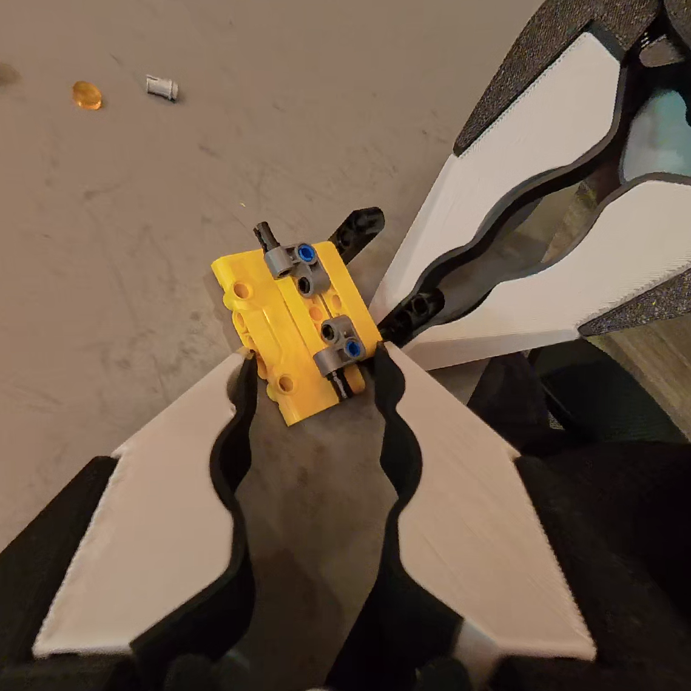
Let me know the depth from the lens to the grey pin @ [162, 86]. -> 6.8 in
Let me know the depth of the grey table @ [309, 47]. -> 8.9 in
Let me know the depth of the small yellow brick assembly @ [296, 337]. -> 6.0 in
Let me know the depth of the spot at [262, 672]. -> 4.8 in
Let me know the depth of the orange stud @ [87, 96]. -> 6.3 in
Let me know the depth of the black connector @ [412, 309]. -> 6.2 in
